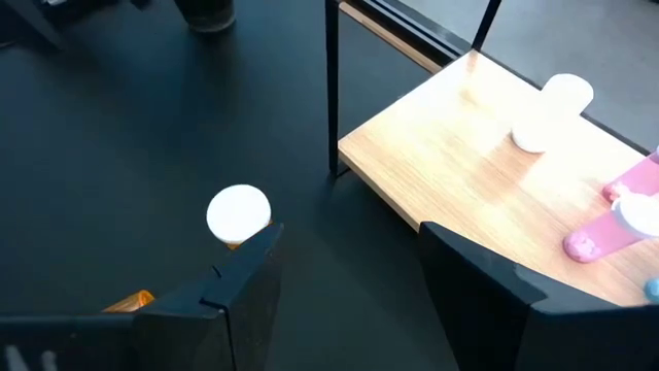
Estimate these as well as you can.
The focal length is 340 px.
Determine if the cap located at <239, 206> is positioned left of the end effector. (Y/N)
Answer: Y
is the white-capped pink bottle located at <625, 226> left of the jaws
(Y/N)
Answer: N
Approach-axis distance from fingertips to the white-capped pink bottle located at <625, 226>, please. (Unit: mm) Tell me briefly.
Answer: 77 mm forward.
